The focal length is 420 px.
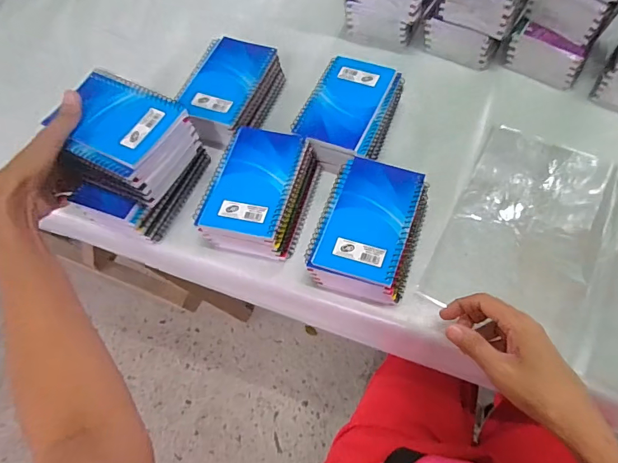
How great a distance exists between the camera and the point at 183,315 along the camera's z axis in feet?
4.184

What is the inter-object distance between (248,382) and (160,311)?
1.111 ft

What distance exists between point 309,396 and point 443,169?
33.68 inches

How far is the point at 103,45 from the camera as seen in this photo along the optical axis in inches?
26.61

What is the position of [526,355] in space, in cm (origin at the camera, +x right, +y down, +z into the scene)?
(17.1, 9.8, 30.5)

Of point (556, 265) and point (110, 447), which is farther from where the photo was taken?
point (556, 265)

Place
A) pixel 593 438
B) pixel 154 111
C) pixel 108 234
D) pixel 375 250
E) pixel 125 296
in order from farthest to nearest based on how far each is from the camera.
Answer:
pixel 125 296, pixel 108 234, pixel 154 111, pixel 375 250, pixel 593 438

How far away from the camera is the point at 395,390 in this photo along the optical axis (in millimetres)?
571

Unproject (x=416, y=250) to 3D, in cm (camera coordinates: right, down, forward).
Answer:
(12.2, 2.1, 45.2)

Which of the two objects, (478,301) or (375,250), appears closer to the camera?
(478,301)

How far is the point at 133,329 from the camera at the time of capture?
129.3 cm

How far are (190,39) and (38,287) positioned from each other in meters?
0.461

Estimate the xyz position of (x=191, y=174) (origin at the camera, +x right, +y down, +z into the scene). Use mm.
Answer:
(-139, -69, 535)

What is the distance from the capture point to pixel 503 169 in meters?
0.467

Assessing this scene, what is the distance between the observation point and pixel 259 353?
1219 millimetres

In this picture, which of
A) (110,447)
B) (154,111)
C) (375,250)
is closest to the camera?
(110,447)

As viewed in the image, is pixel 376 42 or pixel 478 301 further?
pixel 376 42

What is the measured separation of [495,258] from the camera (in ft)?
1.427

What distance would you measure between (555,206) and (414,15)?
0.977 ft

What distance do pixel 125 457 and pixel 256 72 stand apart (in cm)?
42.3

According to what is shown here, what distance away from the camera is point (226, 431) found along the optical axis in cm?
114.0

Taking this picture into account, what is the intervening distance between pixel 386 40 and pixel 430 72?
0.081 meters

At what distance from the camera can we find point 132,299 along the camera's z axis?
1.310 metres
